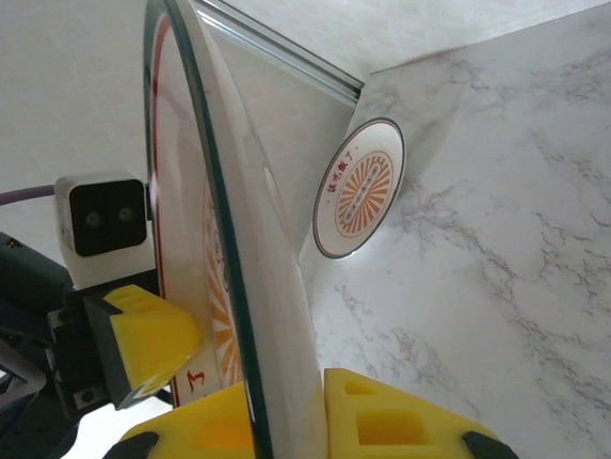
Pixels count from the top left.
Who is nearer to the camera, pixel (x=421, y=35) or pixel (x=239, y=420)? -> pixel (x=239, y=420)
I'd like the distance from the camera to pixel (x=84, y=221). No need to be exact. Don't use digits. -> two hundred twenty-two millimetres
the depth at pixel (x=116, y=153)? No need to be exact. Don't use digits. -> six hundred twenty-seven millimetres
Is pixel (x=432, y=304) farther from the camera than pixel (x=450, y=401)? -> yes
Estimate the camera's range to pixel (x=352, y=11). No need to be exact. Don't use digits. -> five hundred three millimetres
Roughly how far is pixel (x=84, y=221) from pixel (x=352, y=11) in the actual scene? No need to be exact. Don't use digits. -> four hundred twenty-one millimetres
